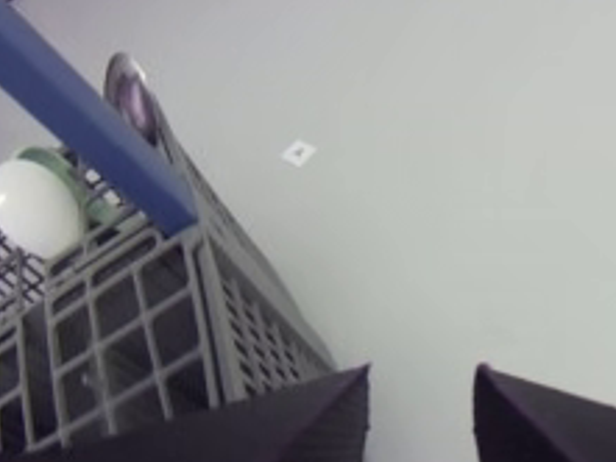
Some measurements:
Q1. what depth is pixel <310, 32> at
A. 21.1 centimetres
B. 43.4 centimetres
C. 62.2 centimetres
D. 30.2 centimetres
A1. B

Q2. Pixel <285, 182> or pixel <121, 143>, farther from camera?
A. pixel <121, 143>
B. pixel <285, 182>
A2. B

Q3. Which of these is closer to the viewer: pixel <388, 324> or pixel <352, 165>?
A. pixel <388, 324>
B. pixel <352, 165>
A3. A

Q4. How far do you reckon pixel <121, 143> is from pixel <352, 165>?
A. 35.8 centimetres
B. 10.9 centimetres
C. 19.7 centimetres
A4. C

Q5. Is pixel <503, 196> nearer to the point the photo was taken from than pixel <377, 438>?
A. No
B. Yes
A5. A

